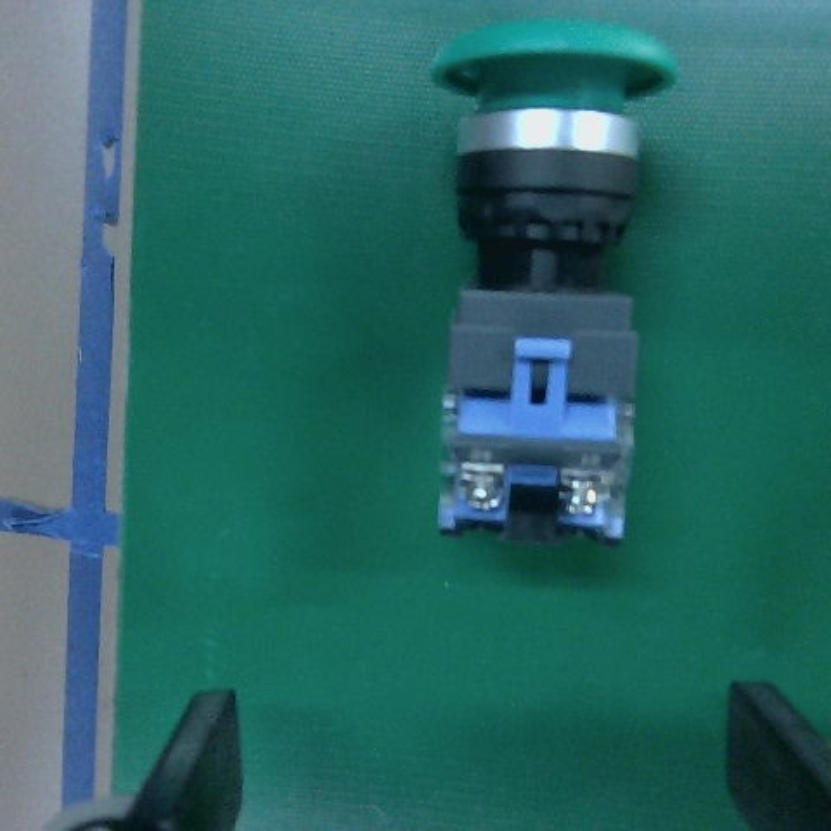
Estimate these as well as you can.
| distance from fingertips to the green cap at pixel (566, 64) | 118 mm |
